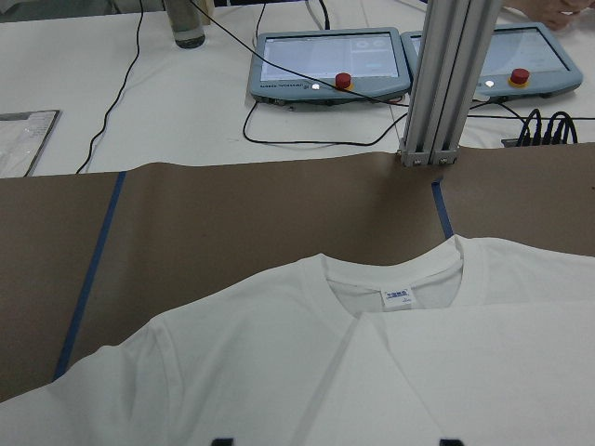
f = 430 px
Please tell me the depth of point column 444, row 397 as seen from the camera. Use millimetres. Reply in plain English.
Measured from the camera, point column 444, row 397 is 370 mm away.
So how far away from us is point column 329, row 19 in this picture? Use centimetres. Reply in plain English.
The z-distance from the camera to point column 329, row 19 is 101.6 cm.
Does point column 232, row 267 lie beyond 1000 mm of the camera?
no
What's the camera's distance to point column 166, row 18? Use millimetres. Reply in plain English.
The z-distance from the camera to point column 166, row 18 is 1059 mm.
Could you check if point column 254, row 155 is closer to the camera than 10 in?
no
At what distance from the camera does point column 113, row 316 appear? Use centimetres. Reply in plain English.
The range from the camera to point column 113, row 316 is 43.7 cm.
